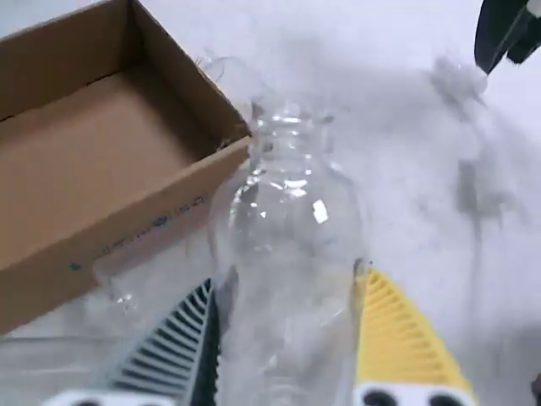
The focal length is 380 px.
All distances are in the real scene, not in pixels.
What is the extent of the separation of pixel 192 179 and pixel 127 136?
0.089m

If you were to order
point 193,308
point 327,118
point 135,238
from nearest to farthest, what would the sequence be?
point 193,308 < point 135,238 < point 327,118

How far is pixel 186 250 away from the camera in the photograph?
0.213 m

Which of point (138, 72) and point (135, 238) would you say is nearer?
point (135, 238)

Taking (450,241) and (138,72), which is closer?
(450,241)

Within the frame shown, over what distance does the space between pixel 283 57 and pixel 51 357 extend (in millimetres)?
244

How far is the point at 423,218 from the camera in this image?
22.5cm

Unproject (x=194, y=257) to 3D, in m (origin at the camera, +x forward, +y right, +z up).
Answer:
(0.211, -0.042, -0.029)

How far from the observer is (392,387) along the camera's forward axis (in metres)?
0.092

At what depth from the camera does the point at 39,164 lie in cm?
24.2

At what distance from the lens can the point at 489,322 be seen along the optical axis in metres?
0.195

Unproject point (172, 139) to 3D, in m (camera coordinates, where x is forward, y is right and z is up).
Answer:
(0.252, -0.066, 0.042)

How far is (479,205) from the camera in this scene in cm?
22.9

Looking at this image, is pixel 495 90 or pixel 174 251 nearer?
pixel 174 251

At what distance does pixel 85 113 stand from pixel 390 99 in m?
0.213

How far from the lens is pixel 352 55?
0.294m

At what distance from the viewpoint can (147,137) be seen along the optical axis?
25.3 centimetres

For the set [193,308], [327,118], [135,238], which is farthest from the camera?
[327,118]

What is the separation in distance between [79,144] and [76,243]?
0.102 m

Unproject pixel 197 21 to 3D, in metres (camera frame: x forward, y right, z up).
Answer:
(0.313, -0.061, 0.149)

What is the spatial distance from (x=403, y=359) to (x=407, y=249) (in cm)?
11.9

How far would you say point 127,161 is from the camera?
0.243m

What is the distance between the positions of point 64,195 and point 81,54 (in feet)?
0.352
